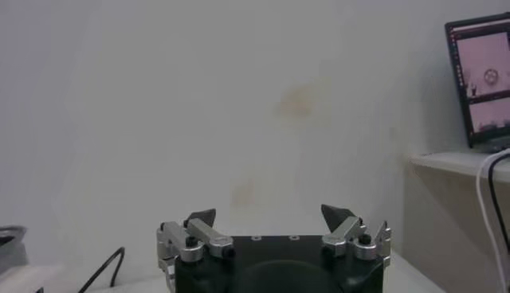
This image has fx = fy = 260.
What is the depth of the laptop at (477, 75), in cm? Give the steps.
True size: about 26.1 cm
Edges: (477, 17), (477, 143)
Size in pixels = 143 - 17 = 126 px
Depth = focal length * true size / size in pixels = 260 * 26.1 / 126 = 53.9 cm
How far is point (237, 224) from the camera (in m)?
0.59
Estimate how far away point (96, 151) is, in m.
0.57
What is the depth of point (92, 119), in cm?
55.4
